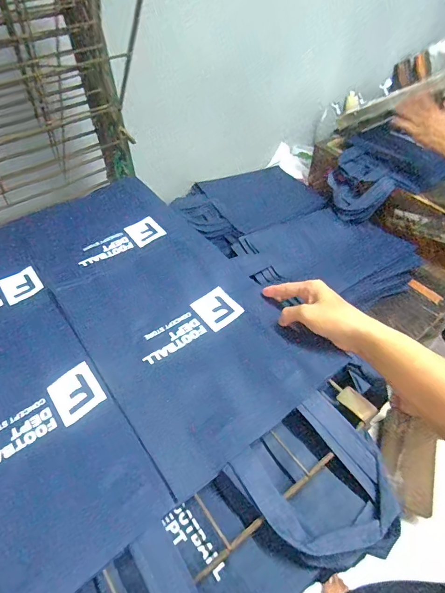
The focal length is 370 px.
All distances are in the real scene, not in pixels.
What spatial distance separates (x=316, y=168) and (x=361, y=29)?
46.6 centimetres

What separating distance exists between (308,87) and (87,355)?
4.049 feet

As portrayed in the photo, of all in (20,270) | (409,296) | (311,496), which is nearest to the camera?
(311,496)

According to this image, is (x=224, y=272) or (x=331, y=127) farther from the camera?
(x=331, y=127)

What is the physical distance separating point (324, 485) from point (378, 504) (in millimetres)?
52

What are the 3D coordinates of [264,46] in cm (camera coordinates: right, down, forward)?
(14.5, -86.9, 129.0)

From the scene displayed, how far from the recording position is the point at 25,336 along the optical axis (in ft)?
1.615

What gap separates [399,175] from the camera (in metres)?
1.020

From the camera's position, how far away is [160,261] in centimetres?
59.6

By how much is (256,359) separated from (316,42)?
1201 mm

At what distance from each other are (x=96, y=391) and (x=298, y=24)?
132.5cm

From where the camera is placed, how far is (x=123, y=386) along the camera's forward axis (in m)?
0.434

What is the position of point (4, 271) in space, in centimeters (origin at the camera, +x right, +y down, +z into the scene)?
(-34.2, -4.0, 58.4)

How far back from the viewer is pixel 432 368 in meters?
0.406

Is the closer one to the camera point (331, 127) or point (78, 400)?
point (78, 400)

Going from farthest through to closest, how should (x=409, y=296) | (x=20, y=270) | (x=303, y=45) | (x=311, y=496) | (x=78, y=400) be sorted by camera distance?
(x=303, y=45) → (x=409, y=296) → (x=20, y=270) → (x=78, y=400) → (x=311, y=496)

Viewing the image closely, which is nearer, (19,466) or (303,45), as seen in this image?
(19,466)

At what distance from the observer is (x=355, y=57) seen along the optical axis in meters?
1.229

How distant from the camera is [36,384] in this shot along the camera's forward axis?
1.466ft

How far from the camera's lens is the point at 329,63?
4.029 feet

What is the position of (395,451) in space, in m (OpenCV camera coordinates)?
(0.608, 0.546, 1.306)

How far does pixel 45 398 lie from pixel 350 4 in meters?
1.374

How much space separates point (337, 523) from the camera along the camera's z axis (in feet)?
1.178
